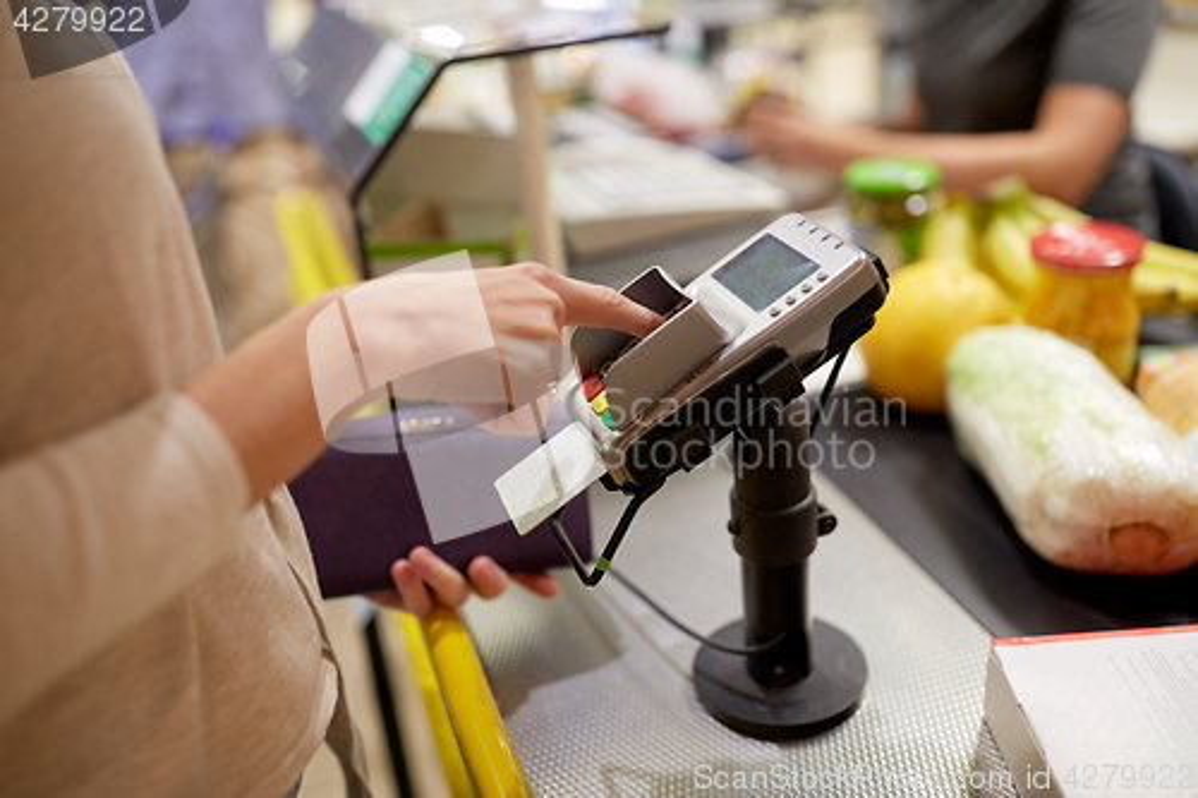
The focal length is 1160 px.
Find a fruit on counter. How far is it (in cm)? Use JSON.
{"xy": [928, 329], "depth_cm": 90.1}
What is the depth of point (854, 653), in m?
0.703
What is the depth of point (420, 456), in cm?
70.1
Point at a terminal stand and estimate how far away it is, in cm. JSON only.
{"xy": [779, 597], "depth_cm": 66.0}
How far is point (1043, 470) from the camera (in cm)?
71.8
